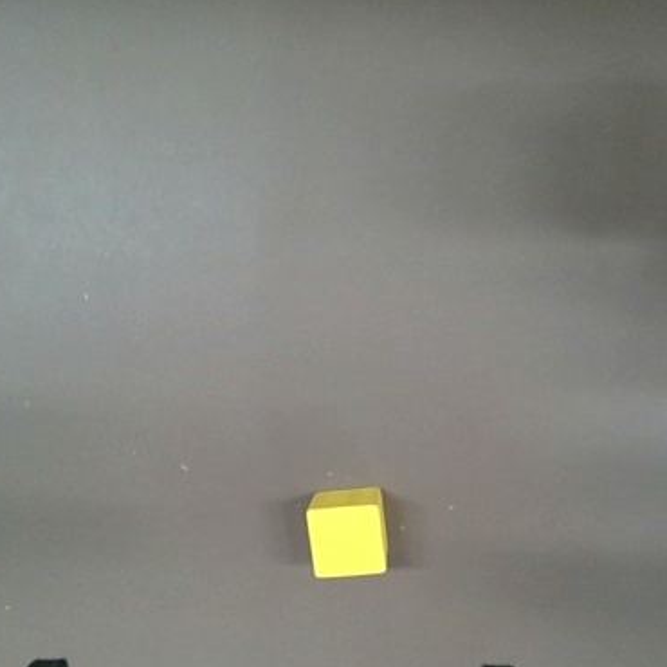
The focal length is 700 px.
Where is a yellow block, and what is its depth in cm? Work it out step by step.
Pixel: (347, 534)
Edges: (343, 488), (350, 576)
Apparent size = sqrt((350 - 343)^2 + (576 - 488)^2) = 88 px
Real size: about 6.2 cm
Distance from the camera = focal length * real size / apparent size = 700 * 6.2 / 88 = 49.3 cm
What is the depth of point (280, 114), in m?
0.475
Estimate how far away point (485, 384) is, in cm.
49.2
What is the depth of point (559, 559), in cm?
50.7
